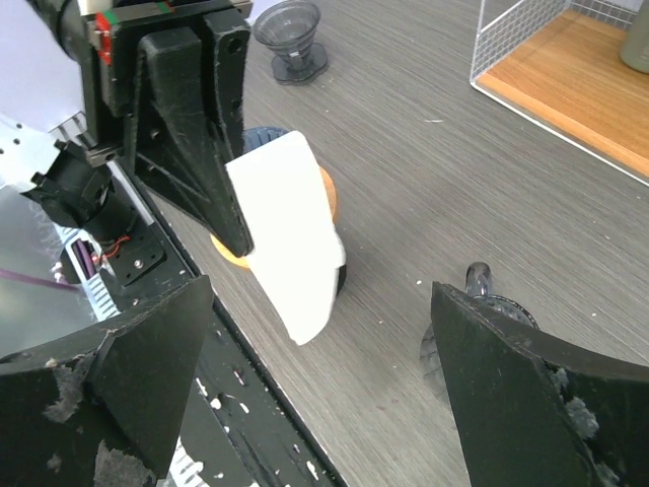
Give the 3D distance separating the spot at pixel (551, 297) and the spot at pixel (485, 399). I need it in centimetres.
Answer: Roughly 36.2 centimeters
Could you estimate how far the spot at pixel (329, 239) is from the camera? I need it in centimetres.
Answer: Roughly 20.5 centimeters
How much further away from here is the spot at pixel (551, 297) than the spot at pixel (485, 399)? I need it in centimetres.
Answer: Roughly 30.6 centimeters
For this photo, is the spot at pixel (204, 135) or the spot at pixel (416, 166) closer to the camera?
Answer: The spot at pixel (204, 135)
How far into the scene is the spot at pixel (408, 402), counting from the camera? I need it in centimetres.
Answer: Roughly 38.9 centimeters
Next, the distance between the spot at pixel (408, 402) and the spot at pixel (416, 166). I need it in centimetres.
Answer: Roughly 28.7 centimeters
